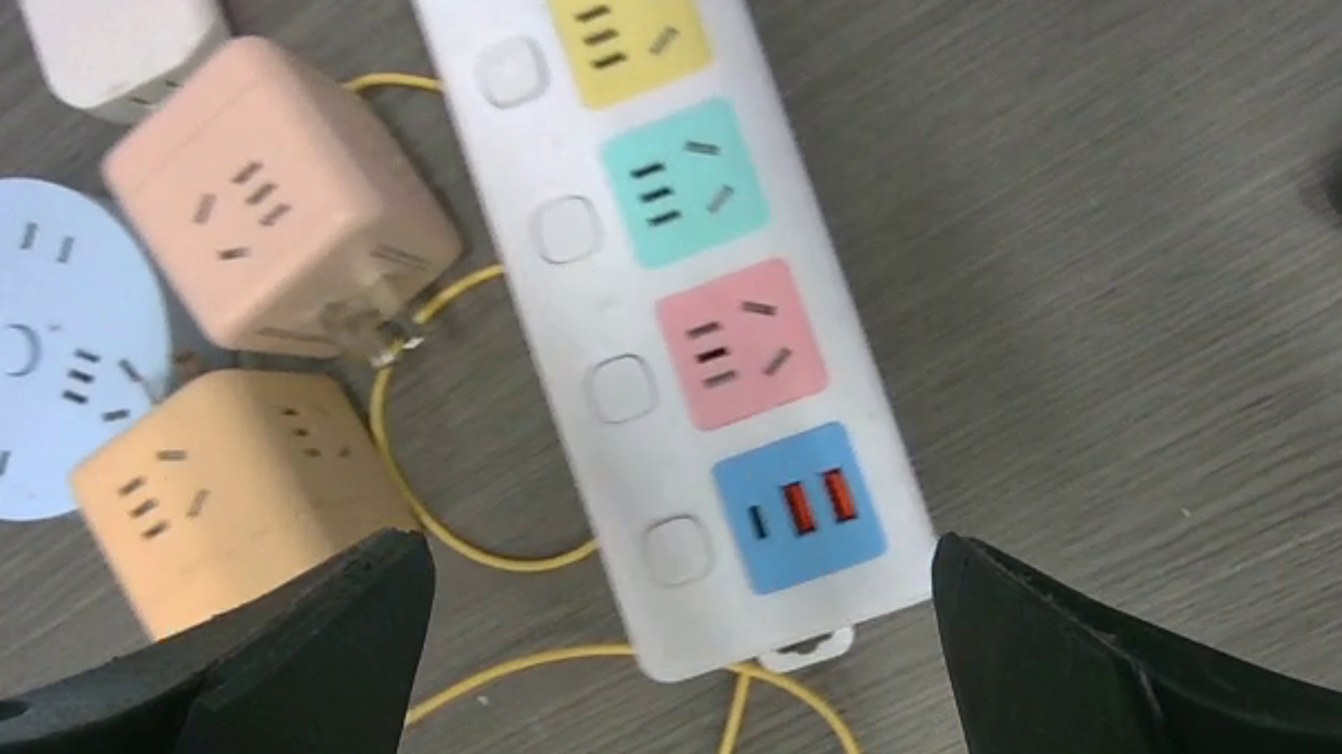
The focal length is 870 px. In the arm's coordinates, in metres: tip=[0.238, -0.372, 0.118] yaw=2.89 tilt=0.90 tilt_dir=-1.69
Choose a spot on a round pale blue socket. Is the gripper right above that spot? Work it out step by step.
Round pale blue socket: at (80, 324)
Spot straight below the gripper: (724, 531)
Offset right in the image ≈ -0.187 m
Offset up in the image ≈ 0.056 m
Image right, in the arm's axes = (cos(yaw), sin(yaw)) = (cos(2.89), sin(2.89)) = (-0.969, 0.249)
Image up, in the arm's axes = (-sin(yaw), cos(yaw)) = (-0.249, -0.969)
Move = offset right · image right + offset up · image up = -0.187 · (-0.969, 0.249) + 0.056 · (-0.249, -0.969) = (0.167, -0.101) m
Target = tip + move = (0.238, -0.372) + (0.167, -0.101) = (0.405, -0.473) m
Length of the move = √(0.167² + (-0.101)²) = 0.195 m
Lined up (within 0.02 m)? 0.195 ≥ 0.02, so no
